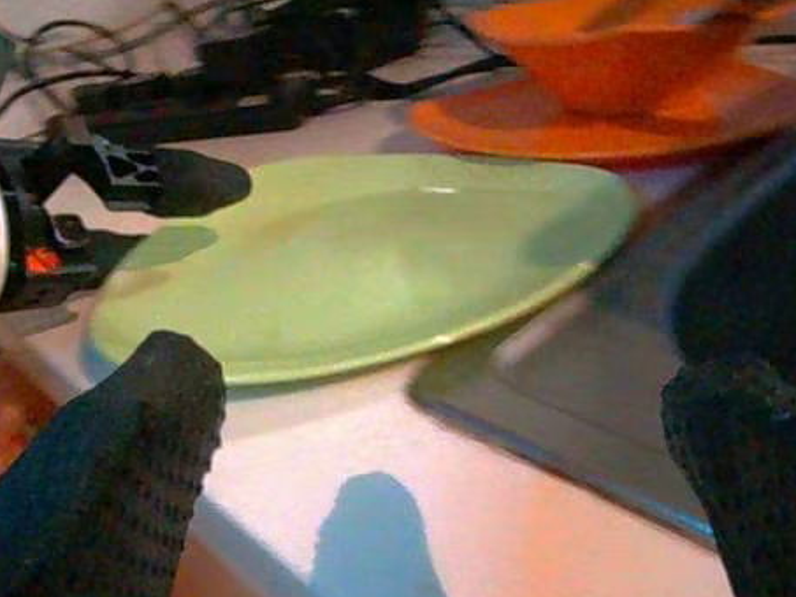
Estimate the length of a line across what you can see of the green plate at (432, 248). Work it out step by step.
Actual span ≈ 22.4 cm
Edge pixels: (99, 300), (631, 218)
Span in pixels = sqrt((631 - 99)^2 + (300 - 218)^2) = 538 px
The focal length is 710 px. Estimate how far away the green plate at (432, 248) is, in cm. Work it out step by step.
Depth = focal length * actual span / span in pixels = 710 * 22.4 / 538 = 29.6 cm
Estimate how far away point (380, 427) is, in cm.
22.0
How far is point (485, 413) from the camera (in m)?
0.212
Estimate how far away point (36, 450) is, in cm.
7.0
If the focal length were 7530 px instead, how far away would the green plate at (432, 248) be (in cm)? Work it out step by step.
Depth = focal length * actual span / span in pixels = 7530 * 22.4 / 538 = 313.5 cm
